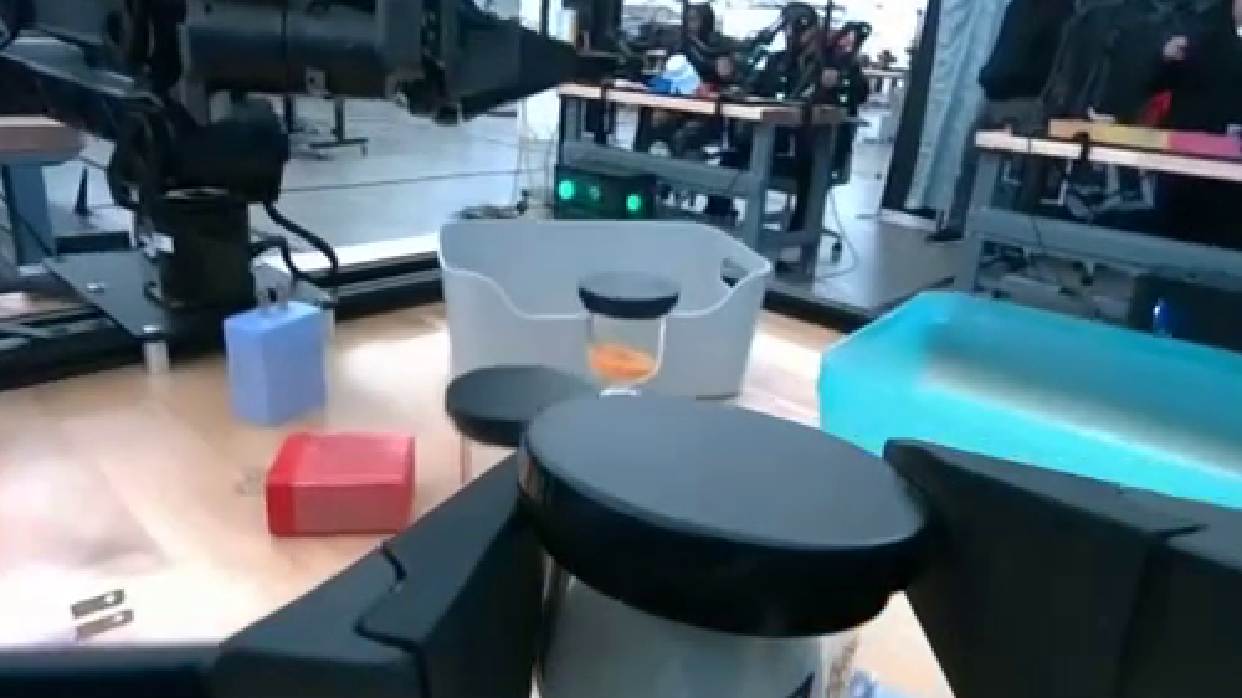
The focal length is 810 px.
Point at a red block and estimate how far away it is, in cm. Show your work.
Pixel: (339, 485)
Opposite edges: (267, 484), (413, 484)
Size in pixels = 413 - 267 = 146 px
Real size ≈ 5.8 cm
Depth = focal length · real size / size in pixels = 810 · 5.8 / 146 = 32.2 cm
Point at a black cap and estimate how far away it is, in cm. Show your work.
Pixel: (731, 520)
Opposite edges: (520, 468), (918, 567)
Size in pixels = √((918 - 520)² + (567 - 468)²) = 410 px
Real size ≈ 4.2 cm
Depth = focal length · real size / size in pixels = 810 · 4.2 / 410 = 8.3 cm
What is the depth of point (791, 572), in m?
0.07
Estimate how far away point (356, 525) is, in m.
0.34
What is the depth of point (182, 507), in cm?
34.9
